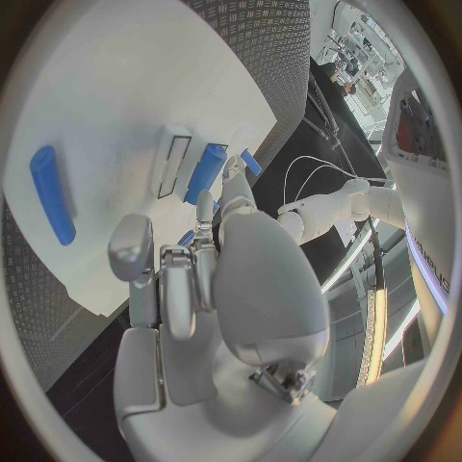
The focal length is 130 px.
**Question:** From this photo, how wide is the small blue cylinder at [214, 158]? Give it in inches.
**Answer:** 0.8

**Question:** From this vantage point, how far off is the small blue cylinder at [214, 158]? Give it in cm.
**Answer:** 11.1

